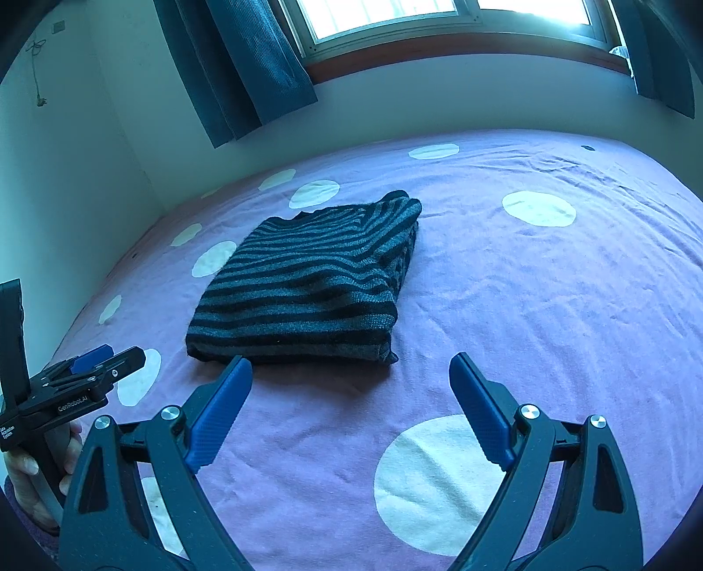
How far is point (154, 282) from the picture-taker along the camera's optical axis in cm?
45.2

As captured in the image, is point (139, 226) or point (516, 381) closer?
point (516, 381)

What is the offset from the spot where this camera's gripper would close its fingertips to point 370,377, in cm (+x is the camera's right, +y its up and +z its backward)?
(1.3, -2.8, -5.9)

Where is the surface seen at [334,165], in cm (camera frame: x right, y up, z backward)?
(-3.4, 25.9, -54.1)

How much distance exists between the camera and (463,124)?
1.758 ft

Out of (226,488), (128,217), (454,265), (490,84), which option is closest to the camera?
(226,488)

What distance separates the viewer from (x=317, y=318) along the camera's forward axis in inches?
7.37

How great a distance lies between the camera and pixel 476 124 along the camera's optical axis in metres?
0.526

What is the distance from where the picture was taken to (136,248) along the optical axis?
0.737 m

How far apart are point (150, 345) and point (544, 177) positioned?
63.0 cm

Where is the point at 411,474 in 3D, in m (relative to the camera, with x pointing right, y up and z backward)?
(0.036, -0.110, -0.130)

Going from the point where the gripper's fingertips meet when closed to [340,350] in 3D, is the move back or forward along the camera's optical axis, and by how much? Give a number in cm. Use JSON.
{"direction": "forward", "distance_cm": 4.9}

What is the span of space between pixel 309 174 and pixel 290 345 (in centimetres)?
46.0

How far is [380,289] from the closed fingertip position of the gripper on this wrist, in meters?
0.073

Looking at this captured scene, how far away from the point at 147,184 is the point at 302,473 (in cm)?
126.2

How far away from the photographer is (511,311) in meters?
0.188

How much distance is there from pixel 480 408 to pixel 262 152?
82.9cm

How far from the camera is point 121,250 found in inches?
30.43

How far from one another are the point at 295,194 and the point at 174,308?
29.4cm

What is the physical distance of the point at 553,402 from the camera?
0.128 meters

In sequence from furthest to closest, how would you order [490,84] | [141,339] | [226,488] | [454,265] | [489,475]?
[490,84] → [141,339] → [454,265] → [226,488] → [489,475]

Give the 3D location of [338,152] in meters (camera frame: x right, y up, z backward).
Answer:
(-0.031, 0.338, -0.623)

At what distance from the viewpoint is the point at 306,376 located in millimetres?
203

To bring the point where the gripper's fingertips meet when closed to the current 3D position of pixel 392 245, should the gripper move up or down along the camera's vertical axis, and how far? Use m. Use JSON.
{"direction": "up", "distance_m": 0.073}

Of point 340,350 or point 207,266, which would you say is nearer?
point 340,350

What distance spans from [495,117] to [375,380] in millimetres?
669

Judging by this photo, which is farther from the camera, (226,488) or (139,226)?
(139,226)
